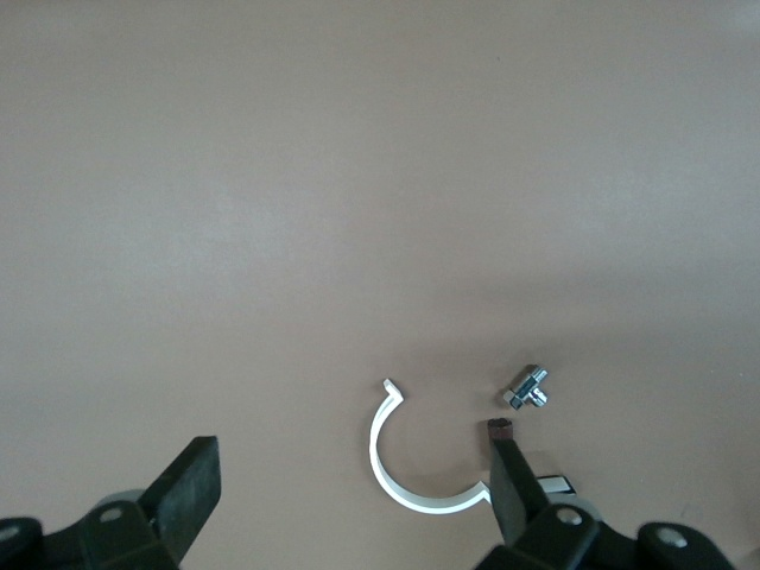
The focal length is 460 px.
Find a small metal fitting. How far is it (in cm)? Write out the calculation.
Location: (526, 391)
Edges: (516, 409), (546, 372)
Size in the image = √((546 - 516)² + (409 - 372)²) = 48 px
Real size ≈ 5.6 cm
Distance = focal length · real size / size in the image = 460 · 5.6 / 48 = 53.7 cm
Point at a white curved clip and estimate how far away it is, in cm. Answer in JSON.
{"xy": [429, 505], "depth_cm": 55.9}
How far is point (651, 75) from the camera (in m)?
0.536
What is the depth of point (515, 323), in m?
0.557
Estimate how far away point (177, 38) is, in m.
0.530
